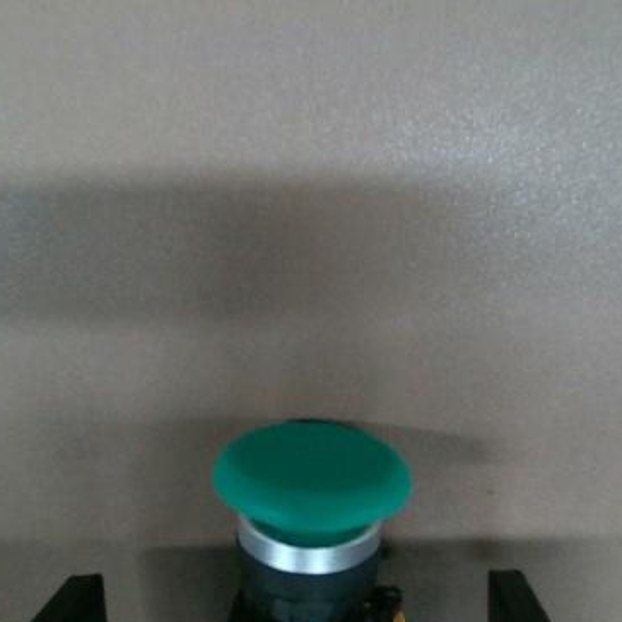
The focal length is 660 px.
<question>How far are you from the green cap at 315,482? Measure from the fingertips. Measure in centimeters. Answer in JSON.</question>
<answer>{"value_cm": 5.2}</answer>
